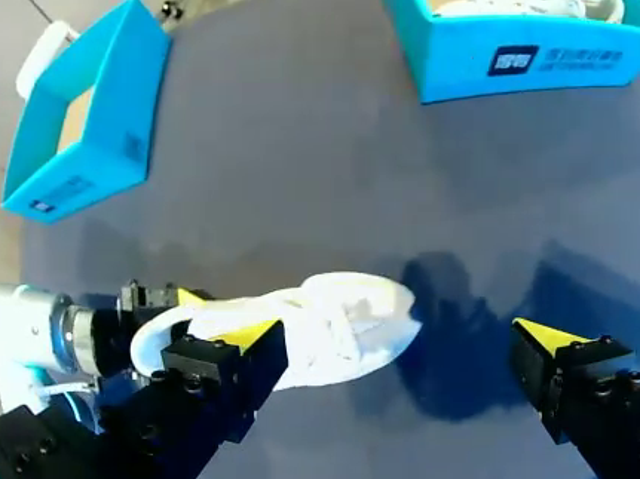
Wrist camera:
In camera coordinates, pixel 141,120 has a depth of 16.1 inches.
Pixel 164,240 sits 15.6 inches from the camera.
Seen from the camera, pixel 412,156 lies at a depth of 13.2 inches.
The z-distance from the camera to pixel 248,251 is 14.3 inches.
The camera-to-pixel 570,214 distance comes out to 10.9 inches.
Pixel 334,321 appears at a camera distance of 9.7 inches.
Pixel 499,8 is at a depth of 10.0 inches.
